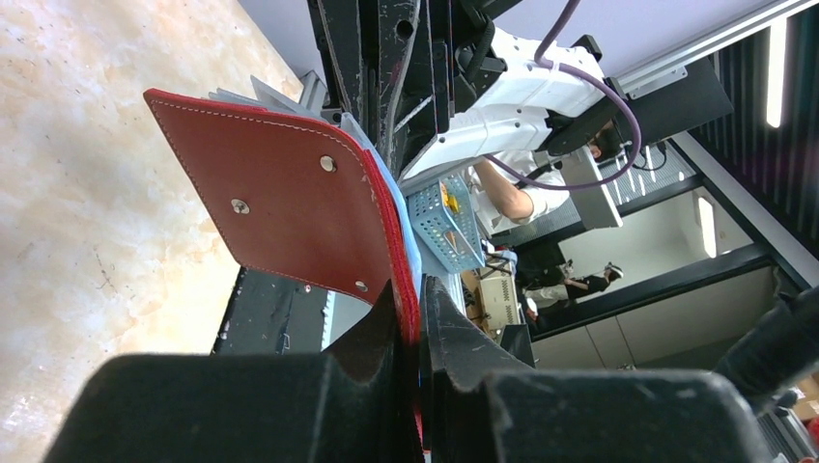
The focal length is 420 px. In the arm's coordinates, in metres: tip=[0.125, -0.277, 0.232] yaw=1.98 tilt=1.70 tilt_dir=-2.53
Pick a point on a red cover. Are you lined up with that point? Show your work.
Red cover: at (317, 233)
Spot straight below the gripper: (60, 447)
Gap right in the picture ≈ -0.025 m (measured in the arm's xy plane; from this camera angle, the point appears right of the landing spot)
Gap up in the picture ≈ 0.025 m
Picture right, in the arm's axes = (cos(yaw), sin(yaw)) = (cos(1.98), sin(1.98)) = (-0.398, 0.917)
Picture up, in the arm's axes = (-sin(yaw), cos(yaw)) = (-0.917, -0.398)
Move = gap right × picture right + gap up × picture up = -0.025 × (-0.398, 0.917) + 0.025 × (-0.917, -0.398) = (-0.013, -0.033) m
Target = tip + move = (0.125, -0.277) + (-0.013, -0.033) = (0.112, -0.310) m
Distance to move = √((-0.013)² + (-0.033)²) = 0.035 m
Lined up (within 0.02 m)? 0.035 ≥ 0.02, so no
